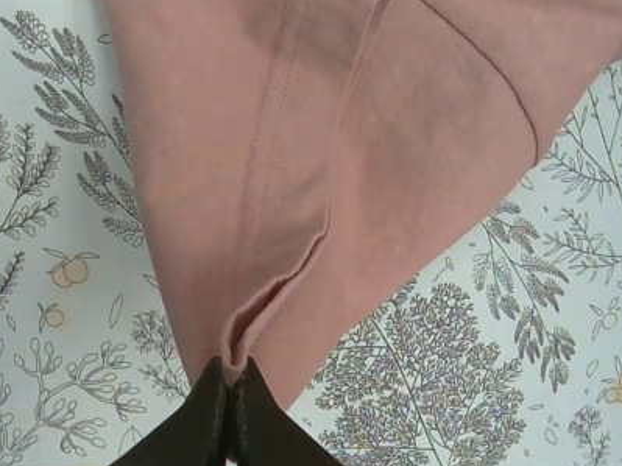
Prompt: Estimate the distance between the camera and pixel (164, 434).
Response: 9.2 cm

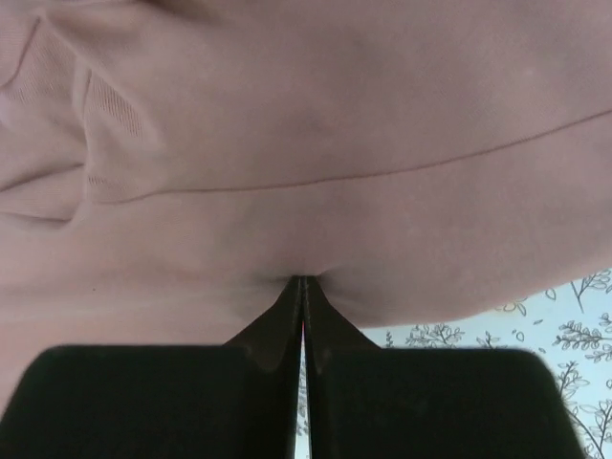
Prompt: Estimate the distance between the camera and pixel (80, 252).
Response: 14.5 cm

